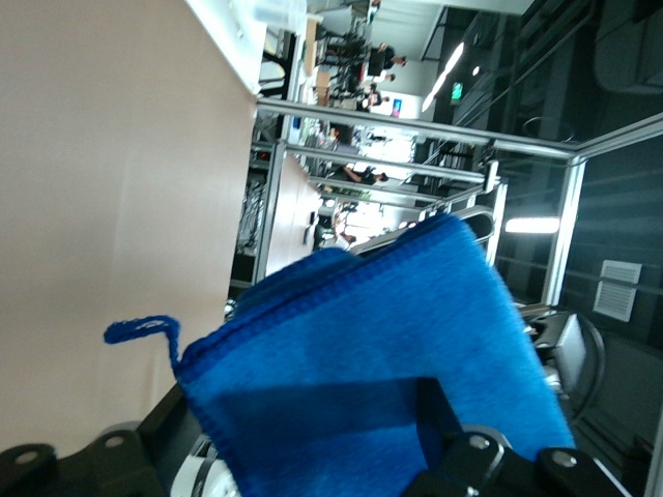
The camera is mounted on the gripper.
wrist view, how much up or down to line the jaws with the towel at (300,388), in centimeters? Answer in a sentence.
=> Move 1.6 centimetres up.
